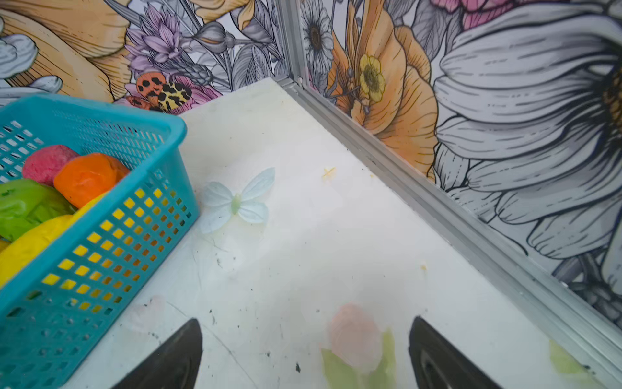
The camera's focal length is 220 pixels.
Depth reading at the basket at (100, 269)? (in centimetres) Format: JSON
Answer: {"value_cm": 17.5}
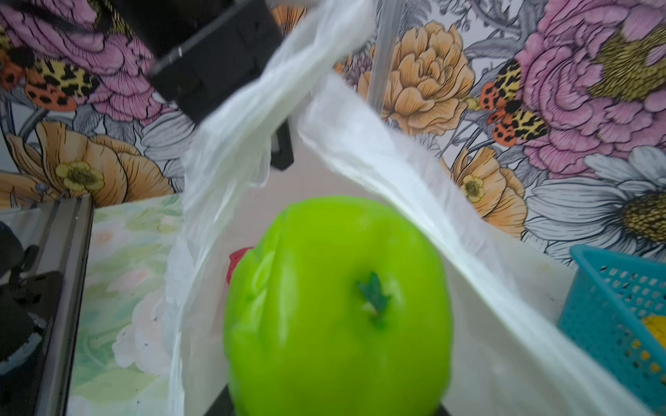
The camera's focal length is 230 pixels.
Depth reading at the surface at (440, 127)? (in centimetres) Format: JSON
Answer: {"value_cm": 60.7}
